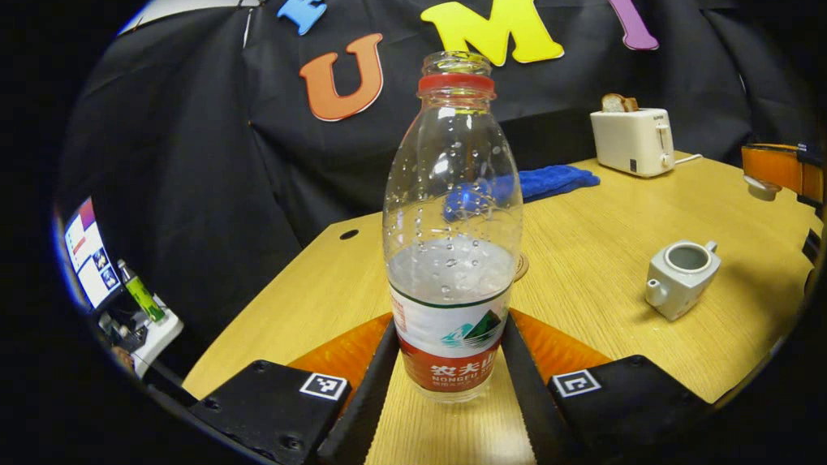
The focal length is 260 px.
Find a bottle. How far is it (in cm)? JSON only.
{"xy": [452, 207], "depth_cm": 8.7}
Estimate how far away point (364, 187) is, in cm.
73.4
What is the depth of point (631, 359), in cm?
6.6
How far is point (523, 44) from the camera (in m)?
0.544
